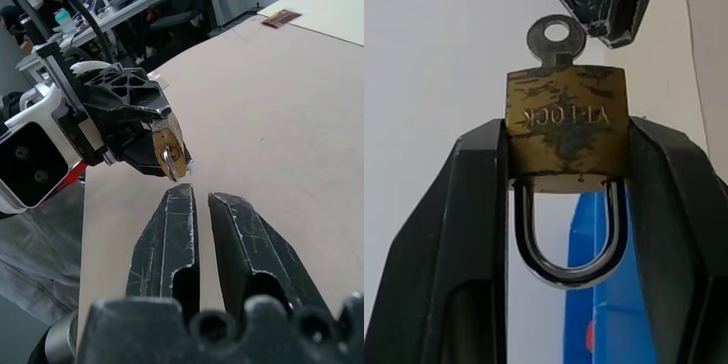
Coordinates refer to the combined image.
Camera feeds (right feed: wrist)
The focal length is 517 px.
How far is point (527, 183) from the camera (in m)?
0.10
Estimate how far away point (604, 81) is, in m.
0.10
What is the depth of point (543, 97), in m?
0.10
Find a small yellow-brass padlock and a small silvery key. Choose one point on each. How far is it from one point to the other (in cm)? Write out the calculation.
Small yellow-brass padlock: pixel (565, 138), depth ≈ 9.4 cm
Small silvery key: pixel (557, 38), depth ≈ 10.9 cm
Difference across the image ≈ 2.0 cm
Depth difference = 10.9 − 9.4 = 1.5 cm
Straight-line distance = √(difference across the image² + depth difference²) = √(2.0² + 1.5²) = 2.5 cm
